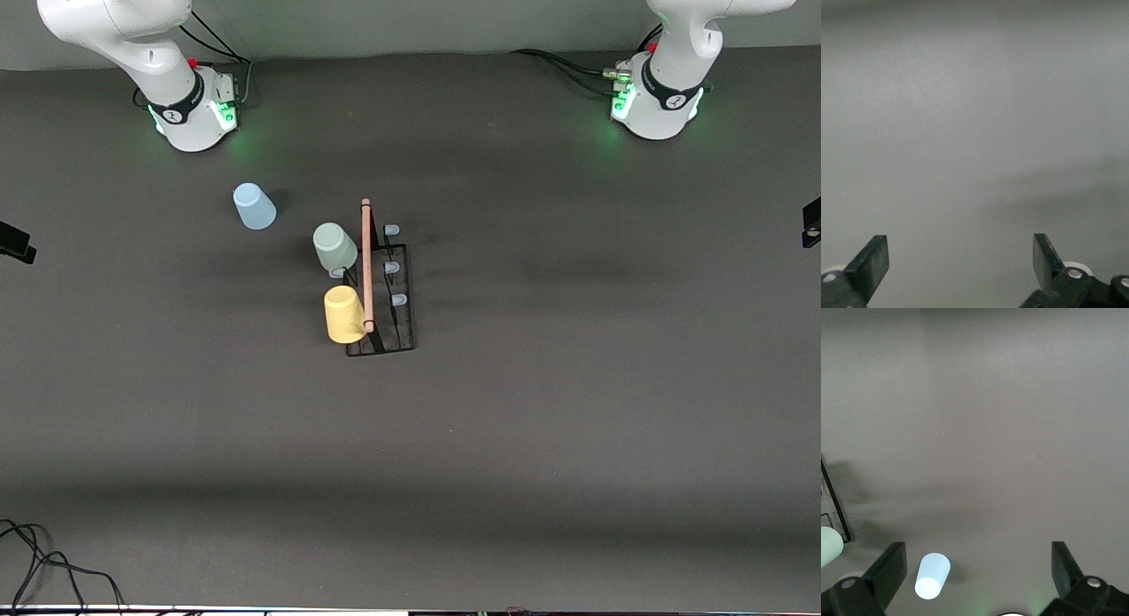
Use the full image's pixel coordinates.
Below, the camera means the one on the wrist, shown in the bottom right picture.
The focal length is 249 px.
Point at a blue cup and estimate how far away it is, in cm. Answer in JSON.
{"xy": [932, 575], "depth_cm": 55.4}
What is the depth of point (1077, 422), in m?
0.550
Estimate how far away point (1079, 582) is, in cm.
10.9
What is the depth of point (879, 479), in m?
0.576
